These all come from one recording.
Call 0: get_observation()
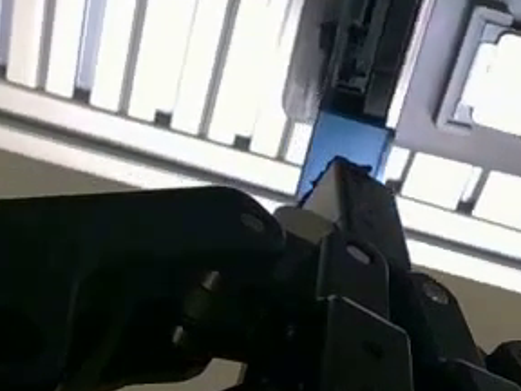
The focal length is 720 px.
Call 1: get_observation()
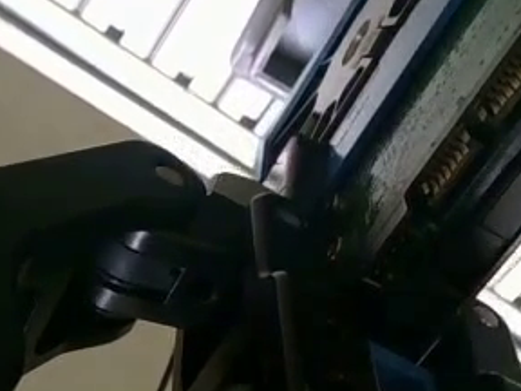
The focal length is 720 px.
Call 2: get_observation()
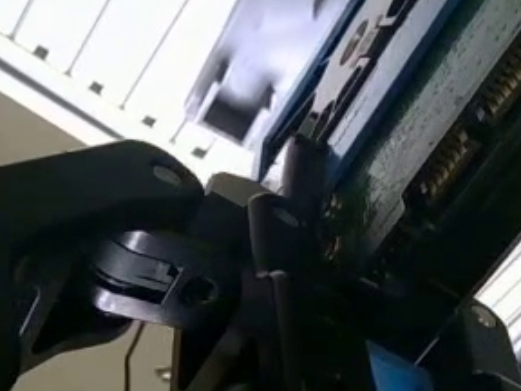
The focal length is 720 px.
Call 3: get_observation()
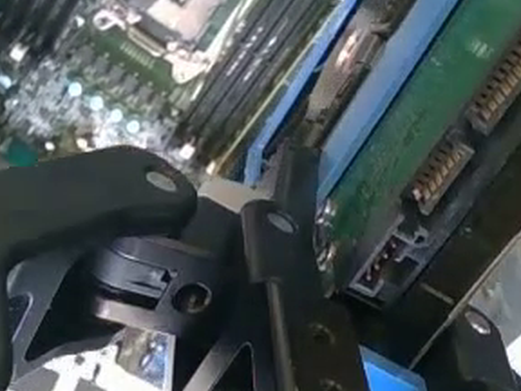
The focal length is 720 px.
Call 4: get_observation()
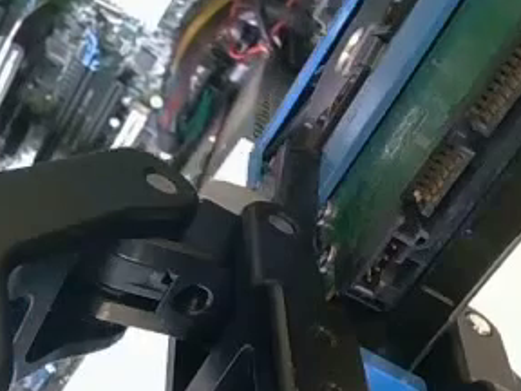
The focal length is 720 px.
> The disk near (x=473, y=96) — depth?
11.3 centimeters
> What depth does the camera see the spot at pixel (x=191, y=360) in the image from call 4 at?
11.2 centimeters
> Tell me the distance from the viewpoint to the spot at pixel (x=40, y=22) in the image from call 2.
48.0 centimeters
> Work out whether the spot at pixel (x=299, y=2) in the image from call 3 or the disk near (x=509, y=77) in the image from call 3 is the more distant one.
The spot at pixel (x=299, y=2) in the image from call 3
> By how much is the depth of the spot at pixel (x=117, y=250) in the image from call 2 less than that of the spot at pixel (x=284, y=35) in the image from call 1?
24.5 centimeters
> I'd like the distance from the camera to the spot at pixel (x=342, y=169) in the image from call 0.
15.7 centimeters
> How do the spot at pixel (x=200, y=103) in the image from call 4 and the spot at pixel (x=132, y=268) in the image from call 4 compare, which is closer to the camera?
The spot at pixel (x=132, y=268) in the image from call 4
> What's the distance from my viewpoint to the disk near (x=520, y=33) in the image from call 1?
10.8 centimeters
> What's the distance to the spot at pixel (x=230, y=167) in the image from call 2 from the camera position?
51.3 centimeters
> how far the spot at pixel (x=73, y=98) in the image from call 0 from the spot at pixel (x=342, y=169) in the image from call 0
23.5 centimeters
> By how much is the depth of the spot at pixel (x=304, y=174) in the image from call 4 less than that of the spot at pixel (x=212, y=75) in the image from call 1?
23.5 centimeters
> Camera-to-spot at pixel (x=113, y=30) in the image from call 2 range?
47.6 centimeters
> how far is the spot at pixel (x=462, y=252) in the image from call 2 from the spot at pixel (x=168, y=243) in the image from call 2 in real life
4.8 centimeters
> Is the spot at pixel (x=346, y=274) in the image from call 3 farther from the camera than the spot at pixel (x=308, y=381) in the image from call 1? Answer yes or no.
Yes
